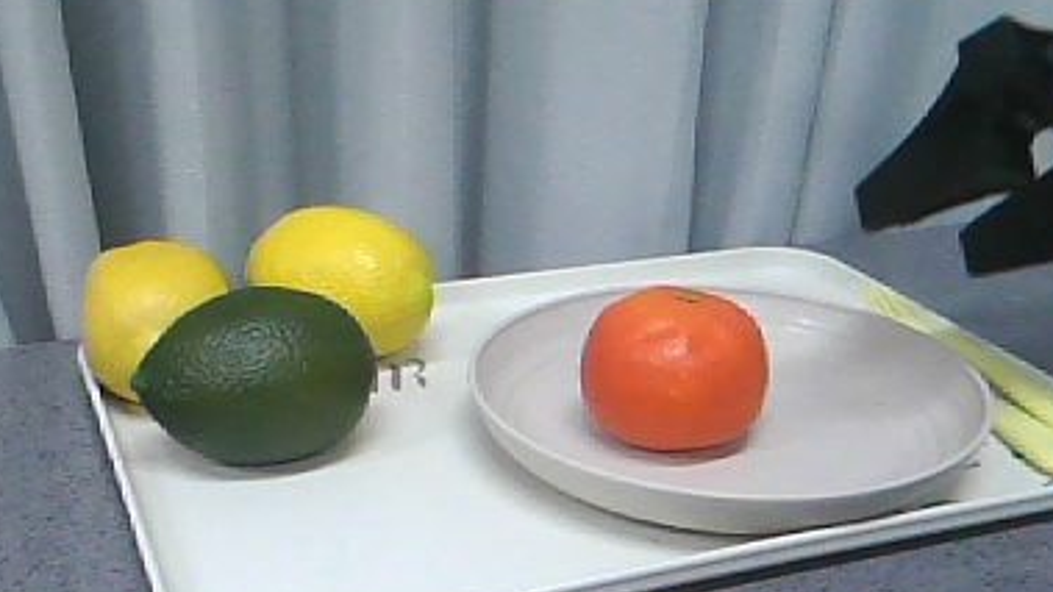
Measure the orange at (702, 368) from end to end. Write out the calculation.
True span ≈ 6.8 cm
Edges: (582, 368), (768, 368)
Span in the image = 768 - 582 = 186 px
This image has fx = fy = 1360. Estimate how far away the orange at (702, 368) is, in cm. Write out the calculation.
Distance from the camera = focal length × true span / span in the image = 1360 × 6.8 / 186 = 49.7 cm
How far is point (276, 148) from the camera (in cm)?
66.9
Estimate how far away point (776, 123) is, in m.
0.72
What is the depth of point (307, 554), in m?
0.45
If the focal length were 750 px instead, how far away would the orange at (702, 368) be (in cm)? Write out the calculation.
Distance from the camera = focal length × true span / span in the image = 750 × 6.8 / 186 = 27.4 cm
